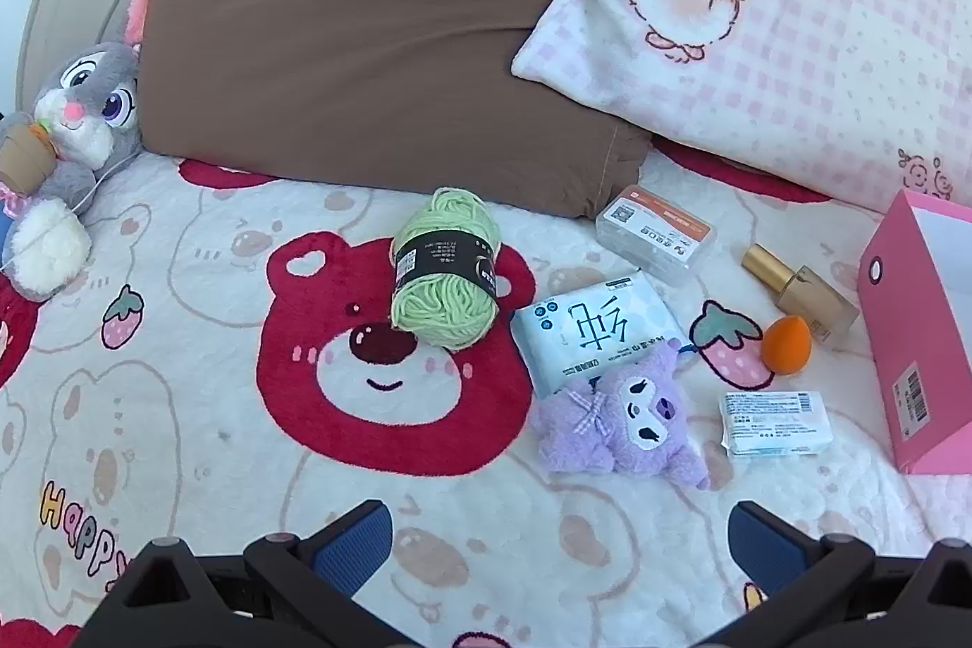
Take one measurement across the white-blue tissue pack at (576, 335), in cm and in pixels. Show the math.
Real span ≈ 11.9 cm
Opposite edges: (522, 357), (662, 301)
Apparent span = √((662 − 522)² + (357 − 301)²) = 151 px
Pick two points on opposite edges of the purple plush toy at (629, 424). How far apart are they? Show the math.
Real span ≈ 10.0 cm
Opposite edges: (538, 445), (685, 412)
Apparent span = √((685 − 538)² + (445 − 412)²) = 151 px
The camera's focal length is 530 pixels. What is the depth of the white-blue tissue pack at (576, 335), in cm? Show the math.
Depth = focal length × real span / apparent span = 530 × 11.9 / 151 = 41.8 cm
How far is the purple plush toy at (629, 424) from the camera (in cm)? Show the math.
Depth = focal length × real span / apparent span = 530 × 10.0 / 151 = 35.1 cm
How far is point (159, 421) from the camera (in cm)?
35.3
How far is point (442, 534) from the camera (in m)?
0.323
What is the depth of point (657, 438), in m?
0.330
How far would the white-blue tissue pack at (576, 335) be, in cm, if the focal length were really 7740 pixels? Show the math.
Depth = focal length × real span / apparent span = 7740 × 11.9 / 151 = 610.0 cm
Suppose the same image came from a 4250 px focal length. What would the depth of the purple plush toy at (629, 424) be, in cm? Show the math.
Depth = focal length × real span / apparent span = 4250 × 10.0 / 151 = 281.5 cm
